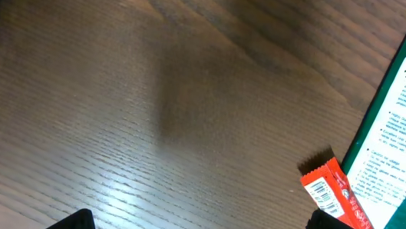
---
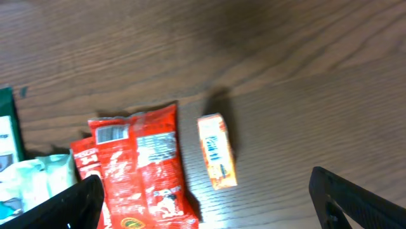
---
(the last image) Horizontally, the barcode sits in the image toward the left.
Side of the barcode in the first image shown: right.
